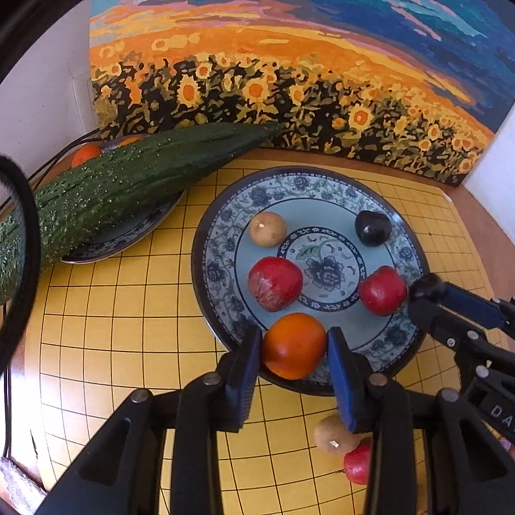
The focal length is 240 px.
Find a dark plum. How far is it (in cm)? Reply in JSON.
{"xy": [372, 227], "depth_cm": 17.3}
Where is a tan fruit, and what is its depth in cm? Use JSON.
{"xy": [334, 438], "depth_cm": 10.4}
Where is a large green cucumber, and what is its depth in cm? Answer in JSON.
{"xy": [117, 185], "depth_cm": 11.2}
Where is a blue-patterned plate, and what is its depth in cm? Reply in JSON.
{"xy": [223, 253], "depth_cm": 15.3}
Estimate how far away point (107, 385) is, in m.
0.104
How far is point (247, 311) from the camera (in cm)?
14.3
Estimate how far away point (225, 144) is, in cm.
15.5
